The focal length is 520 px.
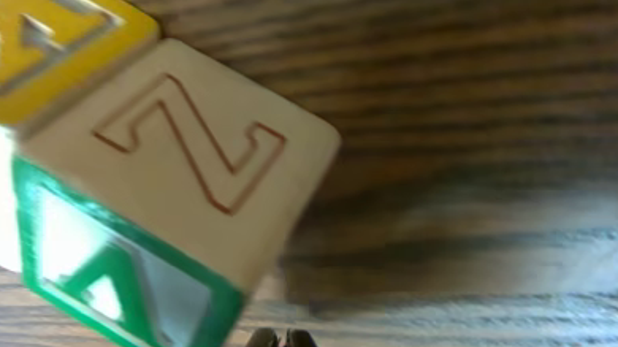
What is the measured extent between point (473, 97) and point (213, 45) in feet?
0.12

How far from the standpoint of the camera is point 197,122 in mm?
66

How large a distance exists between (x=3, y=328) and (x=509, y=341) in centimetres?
17.1

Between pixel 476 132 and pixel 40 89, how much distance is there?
2.13 inches

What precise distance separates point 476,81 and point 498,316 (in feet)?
0.14

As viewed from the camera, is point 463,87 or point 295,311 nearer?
point 463,87

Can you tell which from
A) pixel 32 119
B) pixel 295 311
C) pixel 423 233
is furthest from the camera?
pixel 295 311

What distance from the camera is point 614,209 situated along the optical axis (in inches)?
2.62

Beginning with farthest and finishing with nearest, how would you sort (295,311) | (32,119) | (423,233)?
(295,311) → (423,233) → (32,119)

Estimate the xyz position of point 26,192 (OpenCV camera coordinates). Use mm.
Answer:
(-33, 2, 59)

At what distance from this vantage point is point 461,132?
6.8 centimetres

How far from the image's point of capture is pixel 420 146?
2.80 inches

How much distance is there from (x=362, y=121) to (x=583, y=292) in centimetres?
4.0

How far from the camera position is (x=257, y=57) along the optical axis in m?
0.07

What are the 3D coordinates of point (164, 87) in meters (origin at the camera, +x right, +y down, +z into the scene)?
(-0.019, -0.011, 0.068)

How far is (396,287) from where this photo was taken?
0.09 metres

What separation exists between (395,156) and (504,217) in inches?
0.69

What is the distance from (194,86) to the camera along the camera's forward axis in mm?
70

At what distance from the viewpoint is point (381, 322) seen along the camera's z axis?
0.10 meters

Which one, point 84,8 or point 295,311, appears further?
point 295,311

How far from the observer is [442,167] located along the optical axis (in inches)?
2.83

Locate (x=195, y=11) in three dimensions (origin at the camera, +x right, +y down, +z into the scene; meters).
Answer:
(-0.016, -0.023, 0.071)

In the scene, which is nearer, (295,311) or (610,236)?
(610,236)
